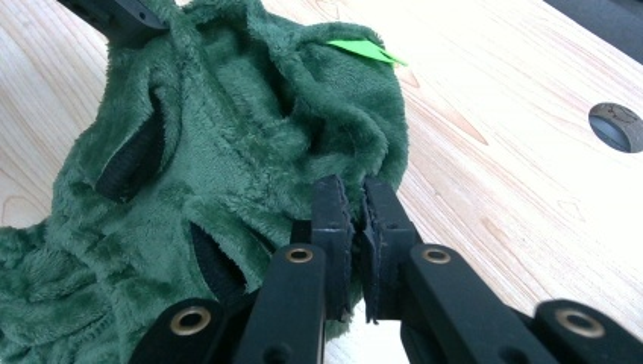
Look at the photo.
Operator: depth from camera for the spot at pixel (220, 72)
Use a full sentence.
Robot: The camera depth at the spot at pixel (220, 72) is 14.2 cm.
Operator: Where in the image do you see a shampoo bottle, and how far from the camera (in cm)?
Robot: I don't see any shampoo bottle in this image.
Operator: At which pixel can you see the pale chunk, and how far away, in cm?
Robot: I'd need a view that shows the pale chunk, and this one doesn't.
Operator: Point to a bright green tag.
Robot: (366, 50)
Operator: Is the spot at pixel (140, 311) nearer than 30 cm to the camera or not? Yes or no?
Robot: Yes
